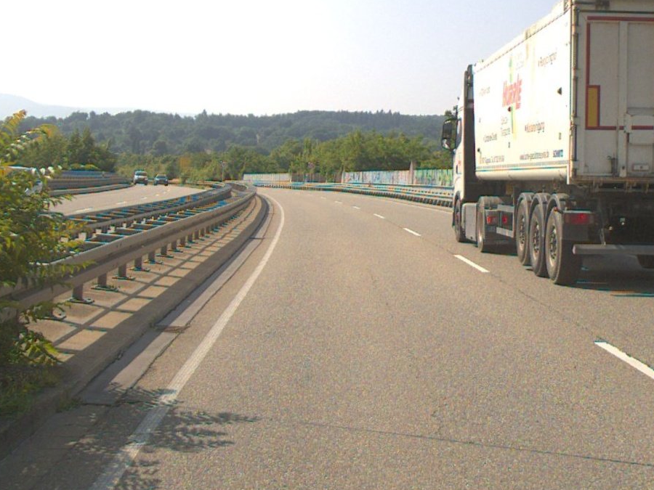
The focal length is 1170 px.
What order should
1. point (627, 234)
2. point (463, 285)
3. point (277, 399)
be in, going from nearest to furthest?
point (277, 399) → point (627, 234) → point (463, 285)

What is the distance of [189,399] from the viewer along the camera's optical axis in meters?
8.11

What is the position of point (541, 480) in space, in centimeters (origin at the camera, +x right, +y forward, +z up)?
(110, 603, -114)

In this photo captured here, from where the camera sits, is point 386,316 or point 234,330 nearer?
point 234,330

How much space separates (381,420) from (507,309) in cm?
627

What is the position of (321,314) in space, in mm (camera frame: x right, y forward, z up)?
(-58, 12896, -722)

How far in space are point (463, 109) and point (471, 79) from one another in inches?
69.1

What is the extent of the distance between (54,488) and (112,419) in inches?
61.0

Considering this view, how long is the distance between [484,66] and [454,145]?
4023mm

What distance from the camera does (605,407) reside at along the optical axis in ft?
25.6

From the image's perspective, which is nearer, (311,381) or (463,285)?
(311,381)

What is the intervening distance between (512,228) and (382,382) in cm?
1390

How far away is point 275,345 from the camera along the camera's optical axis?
34.8 feet

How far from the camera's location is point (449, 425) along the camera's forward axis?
7.35 m

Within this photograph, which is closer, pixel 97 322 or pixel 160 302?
pixel 97 322

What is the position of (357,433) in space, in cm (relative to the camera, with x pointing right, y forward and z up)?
(19, 714, -108)

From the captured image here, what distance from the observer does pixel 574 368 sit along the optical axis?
9.38 metres

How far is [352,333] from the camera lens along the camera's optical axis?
1143cm

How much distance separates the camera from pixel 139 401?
8000mm

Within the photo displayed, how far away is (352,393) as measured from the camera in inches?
324

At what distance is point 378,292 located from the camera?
49.9ft

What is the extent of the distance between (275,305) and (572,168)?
4.53m

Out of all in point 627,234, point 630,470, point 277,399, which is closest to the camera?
point 630,470
